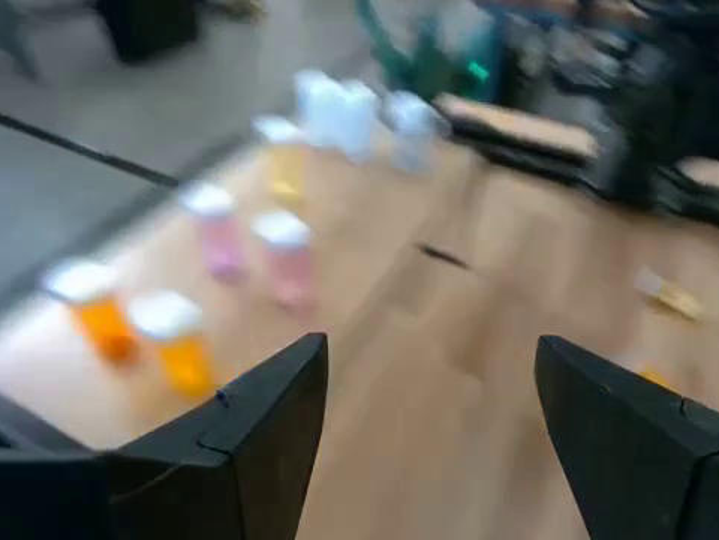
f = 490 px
In which lateral direction, left or right, does the white cap at pixel 80,279 sit relative to the gripper? Tell me briefly. Answer: Left, no doubt.
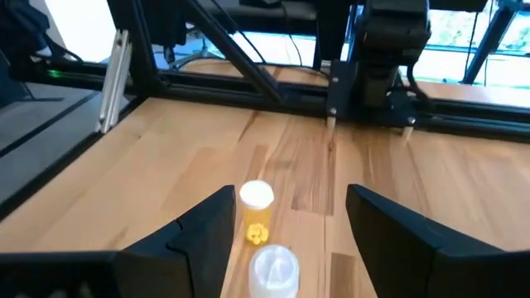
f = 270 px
In which lateral direction, left or right, does the yellow bottle sit relative to the gripper? Tell me briefly. Answer: Left, no doubt.
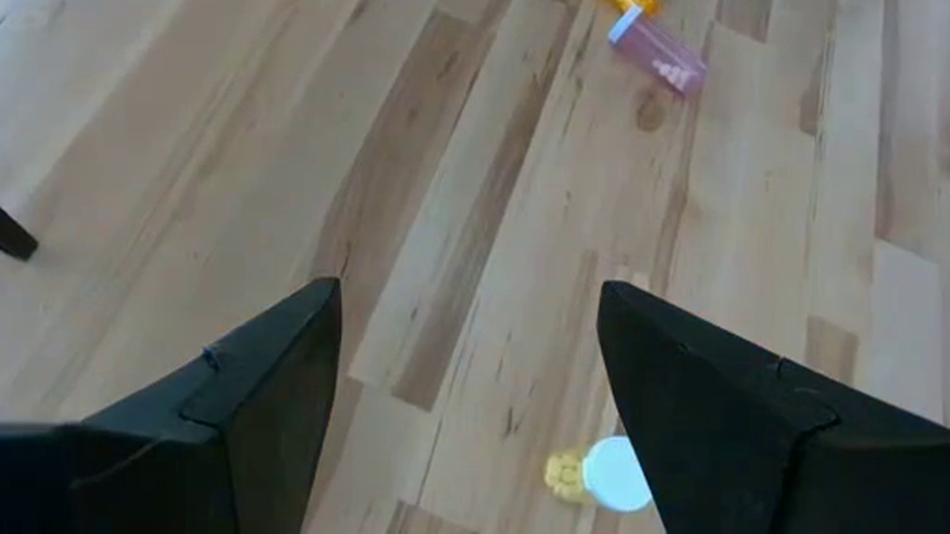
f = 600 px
In which lateral direction, left or right, does the white cap at pixel 615,479 sit relative to the gripper? Tell me briefly. Answer: Right, no doubt.
